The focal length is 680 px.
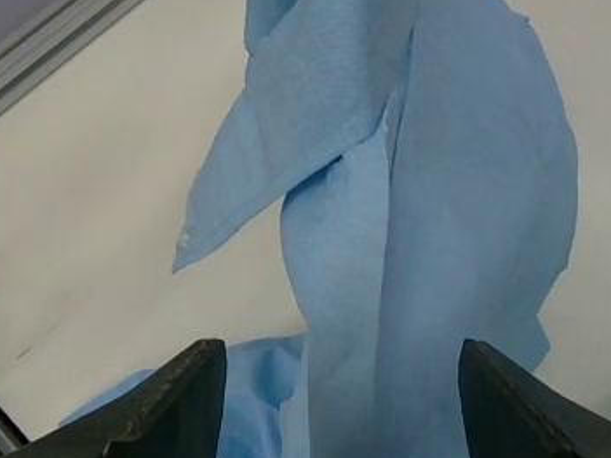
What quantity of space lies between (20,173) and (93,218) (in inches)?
4.04

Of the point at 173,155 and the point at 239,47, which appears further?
the point at 239,47

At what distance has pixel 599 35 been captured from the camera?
2.217ft

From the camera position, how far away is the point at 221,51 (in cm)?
73.4

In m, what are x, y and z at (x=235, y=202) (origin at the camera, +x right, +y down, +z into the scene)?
(-0.021, -0.008, 0.215)

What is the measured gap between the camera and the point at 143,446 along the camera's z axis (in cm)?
9.2

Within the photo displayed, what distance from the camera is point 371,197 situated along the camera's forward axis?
16.5 centimetres

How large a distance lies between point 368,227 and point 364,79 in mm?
36

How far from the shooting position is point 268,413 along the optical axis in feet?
1.64

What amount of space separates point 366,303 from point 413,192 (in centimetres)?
3.7

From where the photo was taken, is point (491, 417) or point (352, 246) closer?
point (491, 417)

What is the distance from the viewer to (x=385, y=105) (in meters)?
0.17

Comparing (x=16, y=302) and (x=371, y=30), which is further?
(x=16, y=302)

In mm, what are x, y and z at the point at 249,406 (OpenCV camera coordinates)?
(-41, 131, 502)

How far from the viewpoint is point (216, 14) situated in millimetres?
762

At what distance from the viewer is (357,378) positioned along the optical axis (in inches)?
6.42

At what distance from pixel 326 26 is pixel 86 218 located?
0.53 m
